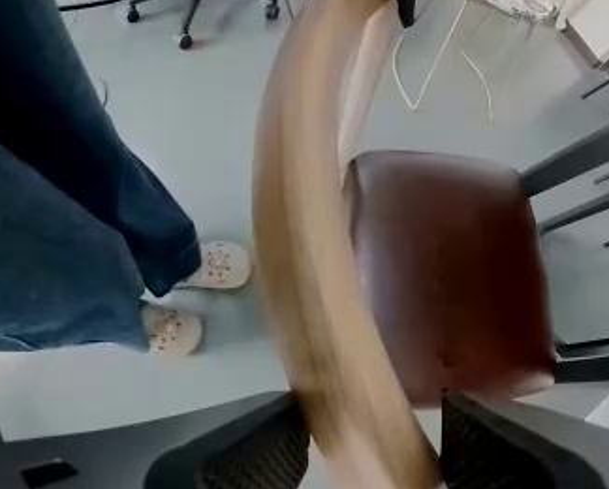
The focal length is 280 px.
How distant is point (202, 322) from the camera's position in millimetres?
755

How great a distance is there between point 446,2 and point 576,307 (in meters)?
1.725

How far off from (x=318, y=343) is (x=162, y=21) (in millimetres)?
1483

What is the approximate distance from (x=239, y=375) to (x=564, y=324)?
1.097 metres

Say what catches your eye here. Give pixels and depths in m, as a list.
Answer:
- backrest [307, 237]: 0.077 m

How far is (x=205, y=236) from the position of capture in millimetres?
802

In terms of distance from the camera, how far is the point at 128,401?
0.684 m

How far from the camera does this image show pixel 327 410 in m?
0.071

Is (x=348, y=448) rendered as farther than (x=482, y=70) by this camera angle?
No

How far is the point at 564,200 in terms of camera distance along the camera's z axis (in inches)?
34.16

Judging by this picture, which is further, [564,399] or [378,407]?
[564,399]

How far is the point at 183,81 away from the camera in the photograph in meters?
0.933

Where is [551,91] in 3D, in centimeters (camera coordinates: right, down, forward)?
(129.4, -87.8, 106.2)

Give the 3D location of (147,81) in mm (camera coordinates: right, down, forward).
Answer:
(-587, -572, 929)

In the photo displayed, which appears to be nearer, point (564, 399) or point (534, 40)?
point (564, 399)

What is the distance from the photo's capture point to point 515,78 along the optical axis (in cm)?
105.1

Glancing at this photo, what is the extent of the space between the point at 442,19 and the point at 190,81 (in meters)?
1.252

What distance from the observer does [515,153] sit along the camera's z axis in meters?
0.914
